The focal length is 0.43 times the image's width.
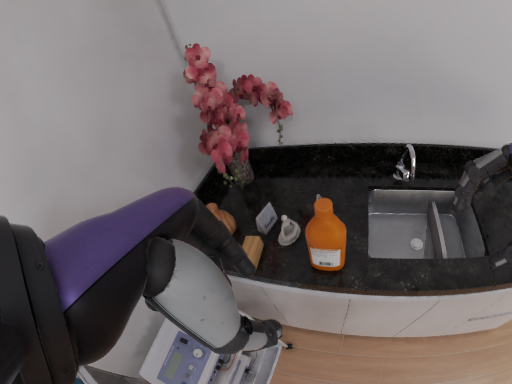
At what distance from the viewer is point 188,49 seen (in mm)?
557

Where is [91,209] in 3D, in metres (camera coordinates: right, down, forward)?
(-0.465, 0.049, 0.496)

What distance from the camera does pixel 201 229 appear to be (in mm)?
235

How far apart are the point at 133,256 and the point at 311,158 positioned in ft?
3.04

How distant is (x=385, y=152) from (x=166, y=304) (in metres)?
0.93

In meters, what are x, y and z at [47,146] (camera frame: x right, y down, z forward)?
(-0.524, -0.114, 0.364)

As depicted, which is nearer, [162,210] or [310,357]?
[162,210]

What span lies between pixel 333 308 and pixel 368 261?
0.32 metres

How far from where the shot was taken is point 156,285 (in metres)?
0.11

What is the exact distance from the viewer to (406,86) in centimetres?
59.0

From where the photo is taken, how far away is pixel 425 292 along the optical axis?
42.6 cm

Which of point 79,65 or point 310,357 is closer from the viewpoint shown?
point 79,65

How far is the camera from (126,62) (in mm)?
550

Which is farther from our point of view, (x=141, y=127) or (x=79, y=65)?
(x=141, y=127)

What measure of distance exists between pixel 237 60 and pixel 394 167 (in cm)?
77.0

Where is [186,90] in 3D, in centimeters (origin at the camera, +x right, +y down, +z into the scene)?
(-29.6, -43.3, 83.3)

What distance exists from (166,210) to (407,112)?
875 millimetres

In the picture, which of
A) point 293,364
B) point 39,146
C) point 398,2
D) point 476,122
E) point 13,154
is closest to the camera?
point 13,154

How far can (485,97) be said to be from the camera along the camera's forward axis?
0.44 m

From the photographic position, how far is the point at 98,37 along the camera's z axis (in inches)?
16.93

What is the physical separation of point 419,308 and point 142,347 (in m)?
1.04

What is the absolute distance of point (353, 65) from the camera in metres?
0.62

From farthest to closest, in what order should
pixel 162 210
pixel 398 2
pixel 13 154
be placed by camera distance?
1. pixel 398 2
2. pixel 13 154
3. pixel 162 210
